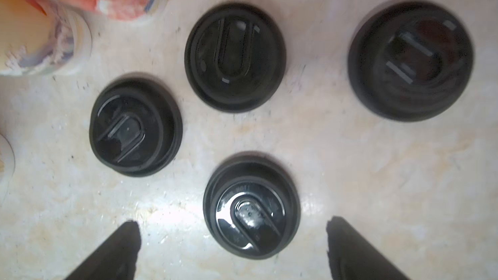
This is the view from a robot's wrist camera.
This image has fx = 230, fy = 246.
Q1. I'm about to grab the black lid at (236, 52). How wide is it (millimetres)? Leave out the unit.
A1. 87

